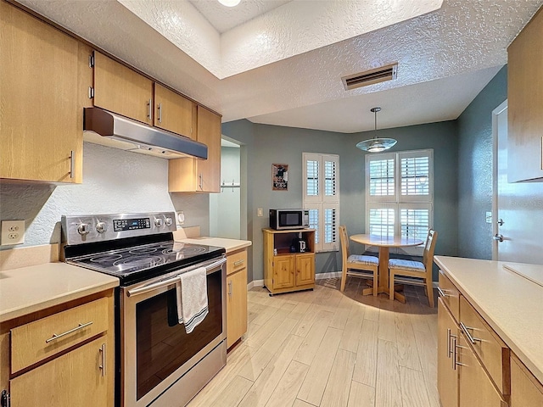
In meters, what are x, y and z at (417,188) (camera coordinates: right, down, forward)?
(2.27, -0.23, 3.67)

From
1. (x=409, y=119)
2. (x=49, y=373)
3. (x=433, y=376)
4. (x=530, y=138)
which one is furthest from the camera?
(x=409, y=119)

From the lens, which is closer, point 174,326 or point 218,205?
point 174,326

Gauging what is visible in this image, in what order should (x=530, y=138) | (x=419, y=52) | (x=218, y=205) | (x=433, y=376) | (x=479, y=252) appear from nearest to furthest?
1. (x=530, y=138)
2. (x=419, y=52)
3. (x=433, y=376)
4. (x=479, y=252)
5. (x=218, y=205)

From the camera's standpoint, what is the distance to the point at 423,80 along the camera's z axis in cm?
176

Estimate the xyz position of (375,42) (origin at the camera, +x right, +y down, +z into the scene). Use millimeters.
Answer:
(569, -880, 1291)

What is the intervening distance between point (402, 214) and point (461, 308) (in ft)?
9.75

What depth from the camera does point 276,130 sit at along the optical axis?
370 centimetres

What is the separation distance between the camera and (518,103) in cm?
120

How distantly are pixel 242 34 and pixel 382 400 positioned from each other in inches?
100

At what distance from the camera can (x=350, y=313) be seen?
106 inches

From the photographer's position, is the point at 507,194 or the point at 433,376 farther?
the point at 507,194

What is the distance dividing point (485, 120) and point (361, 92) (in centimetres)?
156

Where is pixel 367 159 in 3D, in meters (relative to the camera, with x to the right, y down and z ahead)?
(1.63, -0.74, 3.99)

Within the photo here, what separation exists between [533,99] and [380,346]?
6.60ft

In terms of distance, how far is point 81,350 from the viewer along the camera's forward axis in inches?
38.9

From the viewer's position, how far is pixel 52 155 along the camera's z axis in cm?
115

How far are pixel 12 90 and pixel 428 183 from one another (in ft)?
14.3

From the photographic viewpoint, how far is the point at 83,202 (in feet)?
5.03

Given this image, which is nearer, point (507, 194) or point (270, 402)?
point (270, 402)

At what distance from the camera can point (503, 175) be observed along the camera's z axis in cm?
210

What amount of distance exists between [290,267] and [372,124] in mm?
2530

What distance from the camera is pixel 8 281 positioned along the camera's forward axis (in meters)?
1.03
